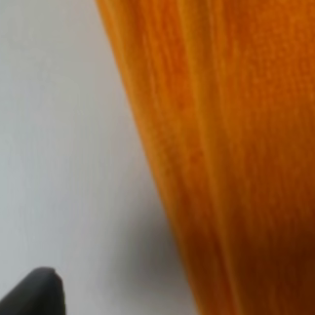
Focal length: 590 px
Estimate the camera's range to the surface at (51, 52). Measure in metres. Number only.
0.145

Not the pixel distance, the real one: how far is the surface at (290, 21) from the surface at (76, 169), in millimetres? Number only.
66

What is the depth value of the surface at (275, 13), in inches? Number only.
4.3

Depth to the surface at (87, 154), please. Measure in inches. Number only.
5.8

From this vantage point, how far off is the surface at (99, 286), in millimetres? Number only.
152

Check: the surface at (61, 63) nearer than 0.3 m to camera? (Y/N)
Y

